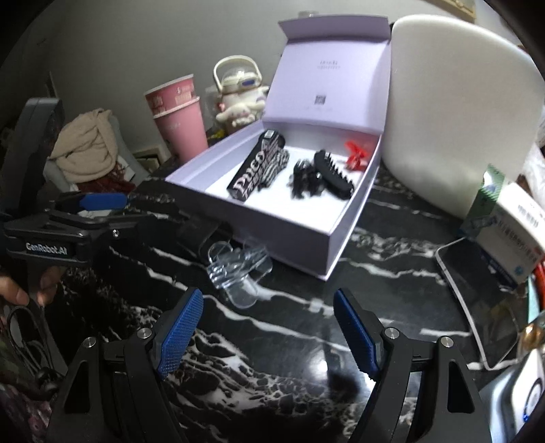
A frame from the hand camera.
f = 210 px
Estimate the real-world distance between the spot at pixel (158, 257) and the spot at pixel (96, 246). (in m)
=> About 0.155m.
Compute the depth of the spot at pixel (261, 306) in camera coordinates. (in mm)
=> About 174mm.
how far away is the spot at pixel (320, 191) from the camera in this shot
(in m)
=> About 0.255m.
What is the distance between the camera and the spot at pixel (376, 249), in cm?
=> About 19.2cm.
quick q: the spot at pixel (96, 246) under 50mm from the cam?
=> No.
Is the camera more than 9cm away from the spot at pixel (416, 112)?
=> Yes.
